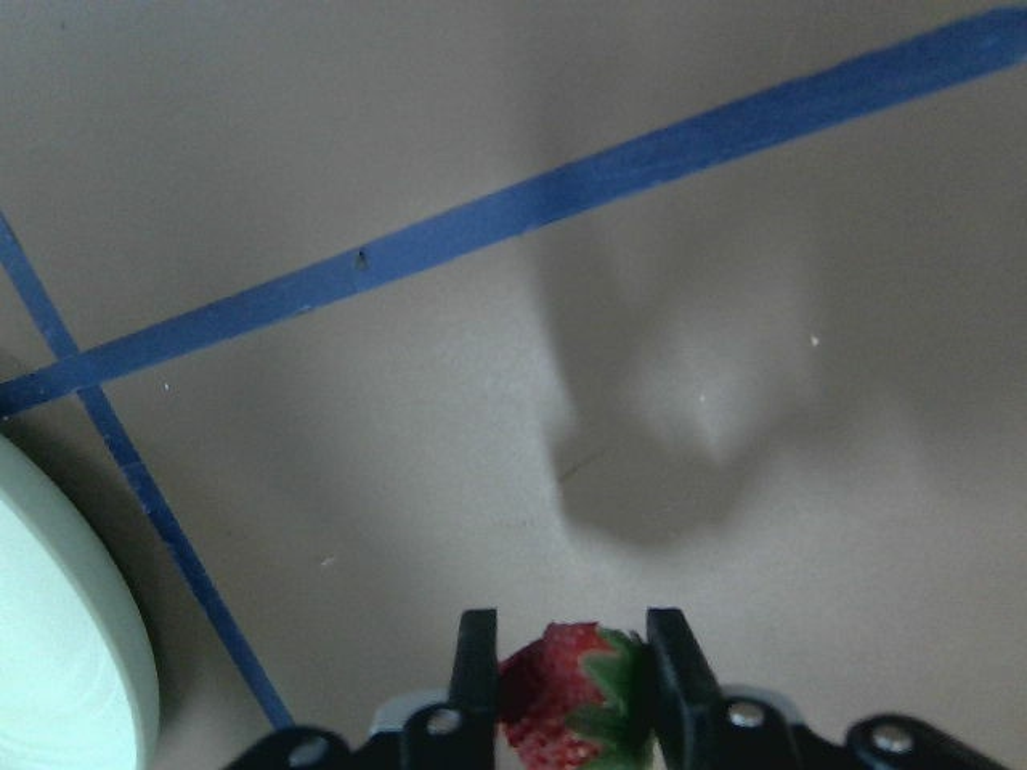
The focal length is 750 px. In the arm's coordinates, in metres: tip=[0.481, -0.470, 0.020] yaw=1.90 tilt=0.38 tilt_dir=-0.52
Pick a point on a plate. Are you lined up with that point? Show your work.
Plate: pixel (81, 709)
Where the gripper would land: (572, 655)
Offset right in the picture: about -0.180 m
Offset up in the picture: about -0.081 m
Picture right, in the arm's axes = (cos(yaw), sin(yaw)) = (cos(1.90), sin(1.90)) = (-0.323, 0.946)
Picture up, in the arm's axes = (-sin(yaw), cos(yaw)) = (-0.946, -0.323)
Move = offset right * picture right + offset up * picture up = -0.180 * (-0.323, 0.946) + (-0.081) * (-0.946, -0.323) = (0.135, -0.144) m
Goal = tip + move = (0.481, -0.470) + (0.135, -0.144) = (0.616, -0.614) m
Distance to move = sqrt(0.135^2 + (-0.144)^2) = 0.197 m
Lined up (within 0.02 m)? 0.197 >= 0.02, so no
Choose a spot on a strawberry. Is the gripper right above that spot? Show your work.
Strawberry: pixel (572, 688)
Where the gripper would land: (572, 655)
Offset right in the picture: about 0.005 m
Offset up in the picture: about 0.011 m (measured in the arm's xy plane; from this camera angle, the point appears below the landing spot)
Picture right, in the arm's axes = (cos(yaw), sin(yaw)) = (cos(1.90), sin(1.90)) = (-0.323, 0.946)
Picture up, in the arm's axes = (-sin(yaw), cos(yaw)) = (-0.946, -0.323)
Move = offset right * picture right + offset up * picture up = 0.005 * (-0.323, 0.946) + 0.011 * (-0.946, -0.323) = (-0.012, 0.001) m
Goal = tip + move = (0.481, -0.470) + (-0.012, 0.001) = (0.469, -0.469) m
Distance to move = sqrt((-0.012)^2 + 0.001^2) = 0.012 m
Lined up (within 0.02 m)? 0.012 < 0.02, so yes
